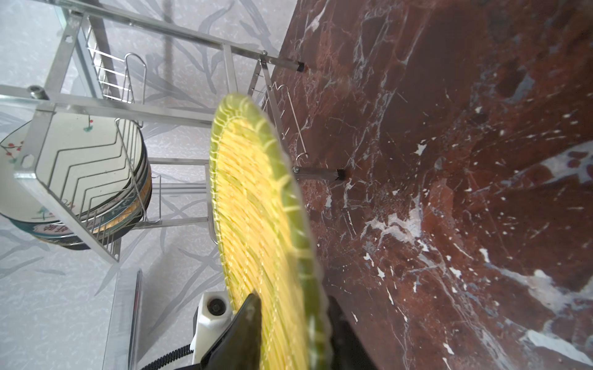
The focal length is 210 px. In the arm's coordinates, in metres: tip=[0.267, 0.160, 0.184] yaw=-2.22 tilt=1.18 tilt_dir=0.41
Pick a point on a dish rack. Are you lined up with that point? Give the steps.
Dish rack: pixel (112, 102)
Going straight down, the gripper lands at: (478, 252)
Offset right in the picture ~ -0.182 m
Offset up in the picture ~ 0.132 m
Picture right, in the arm's axes = (cos(yaw), sin(yaw)) = (cos(-2.22), sin(-2.22)) = (-0.605, -0.797)
Picture up, in the arm's axes = (-sin(yaw), cos(yaw)) = (0.797, -0.605)
Move = offset right * picture right + offset up * picture up = -0.182 * (-0.605, -0.797) + 0.132 * (0.797, -0.605) = (0.215, 0.065) m
New position = tip + move = (0.267, 0.160) + (0.215, 0.065) = (0.482, 0.225) m
Distance to move = sqrt(0.215**2 + 0.065**2) = 0.225 m
Lined up (within 0.02 m)? 0.225 >= 0.02, so no
